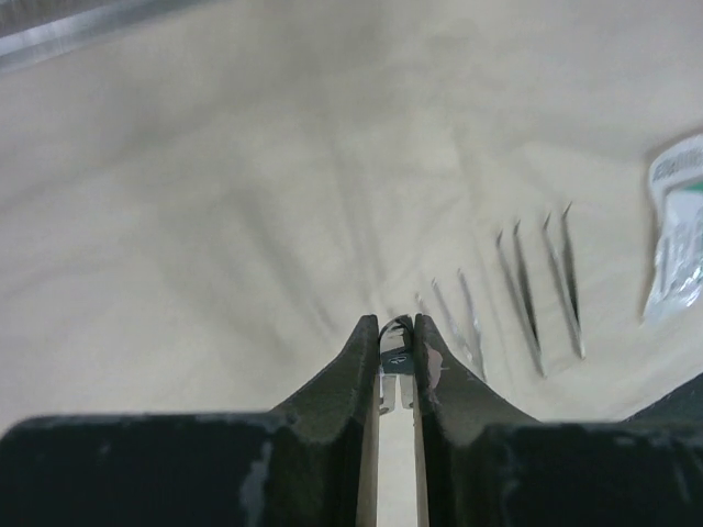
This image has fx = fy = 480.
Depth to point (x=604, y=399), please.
It's roughly 32.9 centimeters from the lens.
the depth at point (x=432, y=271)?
24.5 centimeters.
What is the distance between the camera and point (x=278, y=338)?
Estimated at 23.8 centimeters.
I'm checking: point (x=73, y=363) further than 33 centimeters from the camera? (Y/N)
N
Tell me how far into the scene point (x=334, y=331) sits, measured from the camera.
About 24.4 centimeters from the camera.
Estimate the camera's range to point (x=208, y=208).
Somewhere near 20.3 centimeters.
